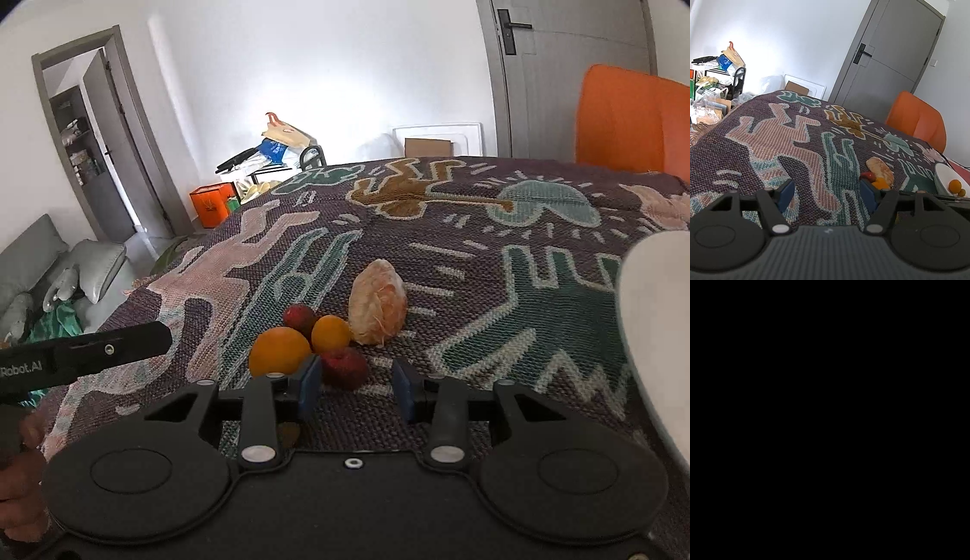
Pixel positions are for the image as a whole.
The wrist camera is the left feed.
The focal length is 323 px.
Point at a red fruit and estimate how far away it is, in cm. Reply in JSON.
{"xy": [299, 318], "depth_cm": 19.1}
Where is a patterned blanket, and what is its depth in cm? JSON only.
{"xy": [475, 241], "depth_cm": 24.4}
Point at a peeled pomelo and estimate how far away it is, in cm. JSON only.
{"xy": [377, 308], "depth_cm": 19.0}
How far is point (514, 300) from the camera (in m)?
0.186
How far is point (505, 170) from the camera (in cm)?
34.6
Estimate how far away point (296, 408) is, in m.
0.091
